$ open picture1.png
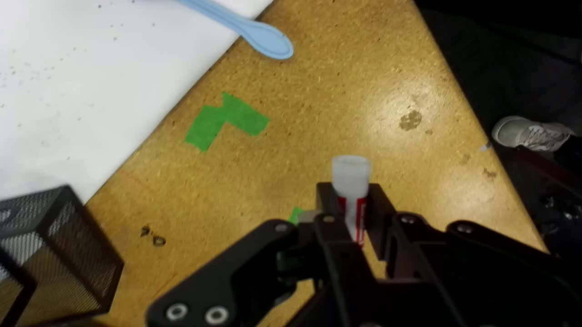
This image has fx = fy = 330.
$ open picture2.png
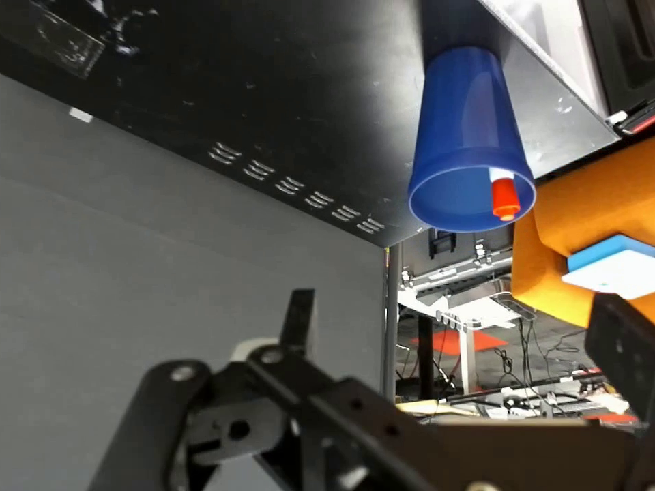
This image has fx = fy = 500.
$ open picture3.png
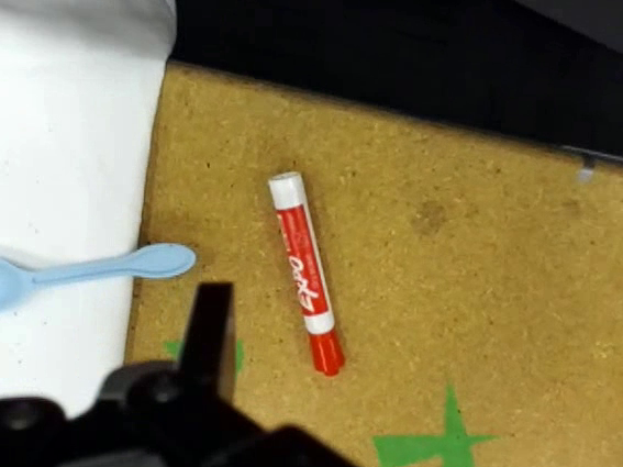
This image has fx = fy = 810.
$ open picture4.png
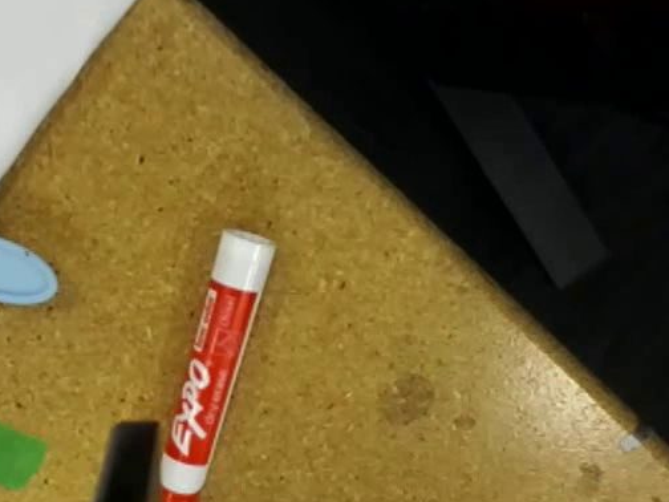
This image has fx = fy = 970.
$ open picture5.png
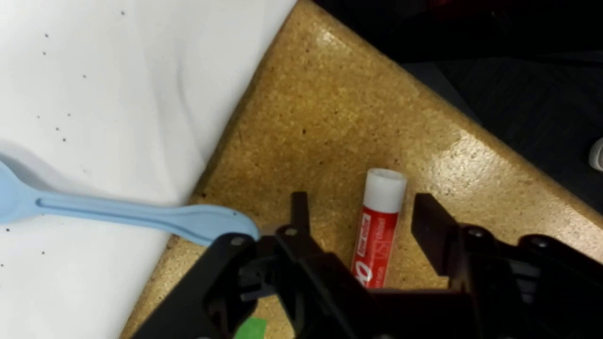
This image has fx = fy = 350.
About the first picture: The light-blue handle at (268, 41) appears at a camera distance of 23.6 cm.
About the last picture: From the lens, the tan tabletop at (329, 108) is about 14.9 cm away.
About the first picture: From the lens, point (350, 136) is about 29.8 cm away.
